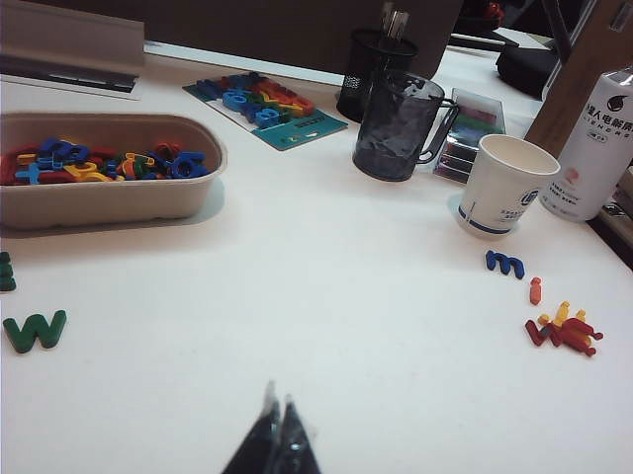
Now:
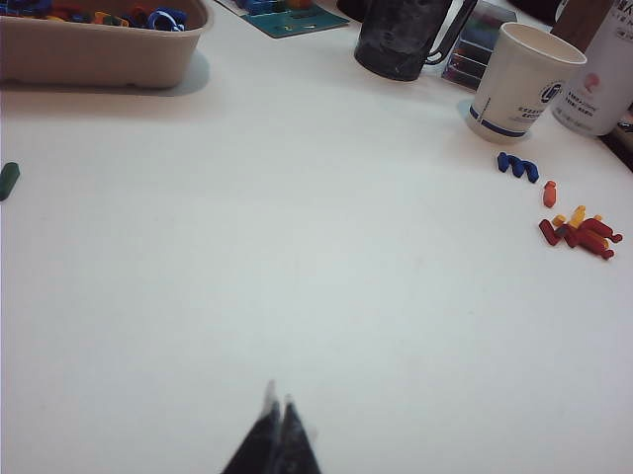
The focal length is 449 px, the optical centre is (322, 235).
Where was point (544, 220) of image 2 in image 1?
[529, 321]
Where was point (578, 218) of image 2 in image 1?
[561, 316]
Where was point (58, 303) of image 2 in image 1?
[103, 444]
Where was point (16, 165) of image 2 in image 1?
[64, 312]
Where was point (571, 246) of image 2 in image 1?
[555, 345]
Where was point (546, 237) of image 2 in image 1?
[531, 337]
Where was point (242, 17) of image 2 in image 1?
[252, 132]
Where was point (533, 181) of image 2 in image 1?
[520, 277]
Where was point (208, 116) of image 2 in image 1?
[224, 240]
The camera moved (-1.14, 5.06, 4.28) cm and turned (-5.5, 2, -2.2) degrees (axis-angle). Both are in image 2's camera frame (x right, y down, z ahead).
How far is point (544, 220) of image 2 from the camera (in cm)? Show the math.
Same point in image 1: (529, 321)
Lens distortion: small
Corrected for the turn = (529, 321) rotated by (5.5, -2, 2.2) degrees = (505, 283)
Disparity in y = 283 - 220 = 63 px
Pixels from centre = 283 - 235 = 48 px
Depth = (focal length * move down - pixels from centre * move ahead) / disparity = (449 * 5.06 - 48 * 4.28) / 63 = (2271.94 - 205.44) / 63 = 2066.5 / 63 = 32.8 cm
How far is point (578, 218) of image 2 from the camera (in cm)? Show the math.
Same point in image 1: (561, 316)
Lens distortion: small
Corrected for the turn = (561, 316) rotated by (5.5, -2, 2.2) degrees = (536, 280)
Disparity in y = 280 - 218 = 62 px
Pixels from centre = 280 - 235 = 45 px
Depth = (focal length * move down - pixels from centre * move ahead) / disparity = (449 * 5.06 - 45 * 4.28) / 62 = (2271.94 - 192.6) / 62 = 2079.34 / 62 = 33.5 cm
